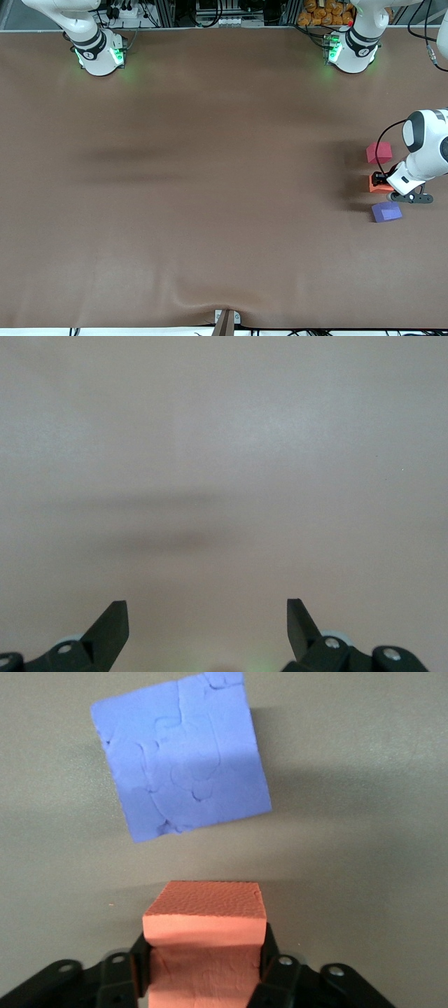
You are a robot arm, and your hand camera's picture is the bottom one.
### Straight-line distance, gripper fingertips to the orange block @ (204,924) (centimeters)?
It measures 3.9 centimeters.

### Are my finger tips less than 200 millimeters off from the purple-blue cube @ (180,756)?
Yes

